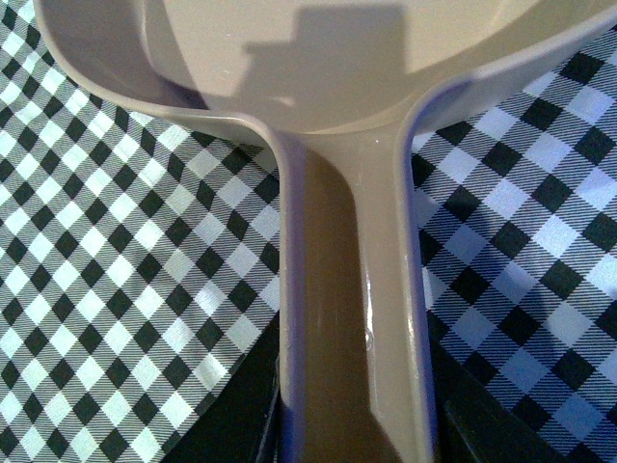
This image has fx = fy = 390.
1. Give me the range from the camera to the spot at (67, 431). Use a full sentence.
Seen from the camera, the spot at (67, 431) lies at a depth of 16.5cm.
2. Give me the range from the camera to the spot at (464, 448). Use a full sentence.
Seen from the camera, the spot at (464, 448) lies at a depth of 6.8cm.
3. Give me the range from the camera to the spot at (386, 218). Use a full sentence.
Seen from the camera, the spot at (386, 218) lies at a depth of 8.7cm.
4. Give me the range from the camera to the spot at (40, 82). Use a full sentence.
Seen from the camera, the spot at (40, 82) lies at a depth of 20.3cm.
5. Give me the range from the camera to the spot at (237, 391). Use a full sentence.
Seen from the camera, the spot at (237, 391) lies at a depth of 7.0cm.
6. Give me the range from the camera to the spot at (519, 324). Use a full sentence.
Seen from the camera, the spot at (519, 324) lies at a depth of 12.8cm.
